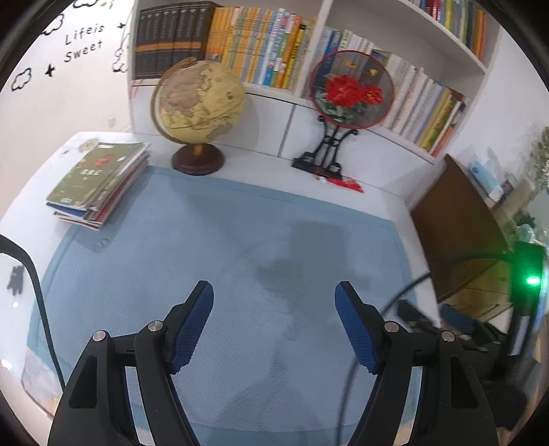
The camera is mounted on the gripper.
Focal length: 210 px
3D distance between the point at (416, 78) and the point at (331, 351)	68.4 cm
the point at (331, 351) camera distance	28.1 cm
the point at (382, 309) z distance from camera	34.2 cm
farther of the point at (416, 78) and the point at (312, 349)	The point at (416, 78)
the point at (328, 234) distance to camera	43.1 cm
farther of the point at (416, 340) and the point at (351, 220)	The point at (351, 220)
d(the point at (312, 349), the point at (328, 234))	23.6 cm
